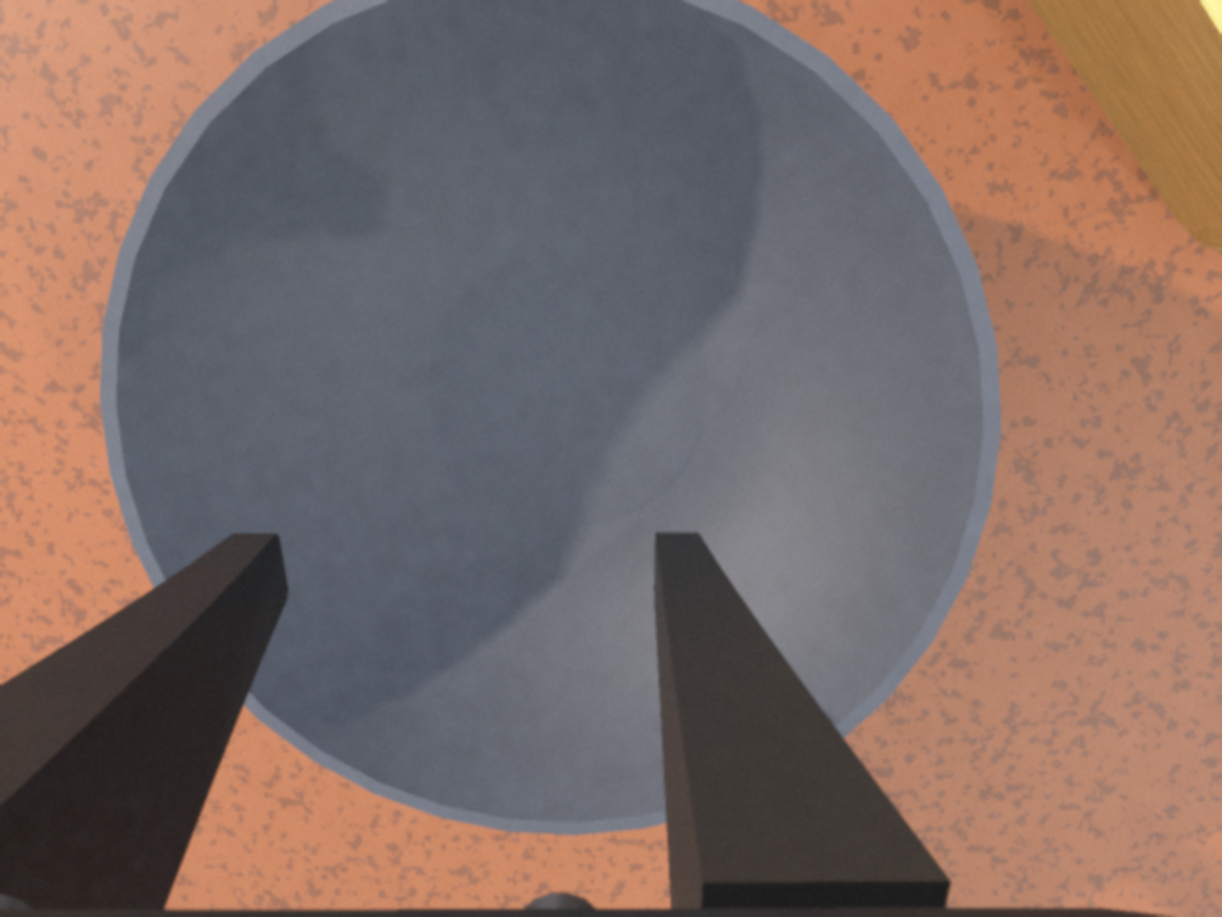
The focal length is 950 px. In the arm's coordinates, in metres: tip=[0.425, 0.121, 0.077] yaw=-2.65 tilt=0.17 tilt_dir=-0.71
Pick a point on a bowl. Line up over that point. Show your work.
Bowl: pixel (549, 381)
Going straight down, the gripper lands at: (548, 416)
Gap right in the image: about 0.000 m
Gap up in the image: about 0.008 m
Image right, in the arm's axes = (cos(yaw), sin(yaw)) = (cos(-2.65), sin(-2.65)) = (-0.882, -0.472)
Image up, in the arm's axes = (-sin(yaw), cos(yaw)) = (0.472, -0.882)
Move = gap right * image right + gap up * image up = 0.000 * (-0.882, -0.472) + 0.008 * (0.472, -0.882) = (0.004, -0.007) m
New position = tip + move = (0.425, 0.121) + (0.004, -0.007) = (0.429, 0.114) m
Distance to move = sqrt(0.004^2 + (-0.007)^2) = 0.008 m
Lined up to begin with (within 0.02 m)? 0.008 < 0.02, so yes
